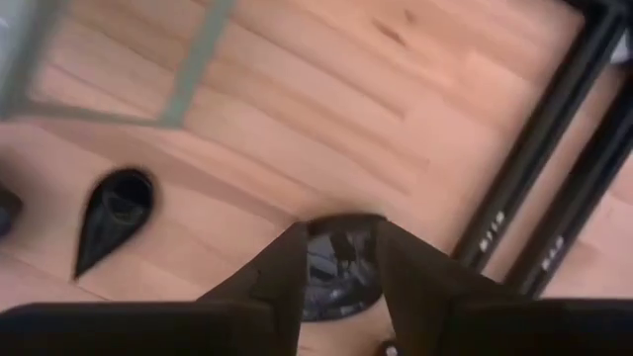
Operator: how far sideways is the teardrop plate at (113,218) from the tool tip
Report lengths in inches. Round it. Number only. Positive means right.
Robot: -7
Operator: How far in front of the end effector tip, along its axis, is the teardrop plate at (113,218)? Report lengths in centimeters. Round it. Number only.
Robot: 13
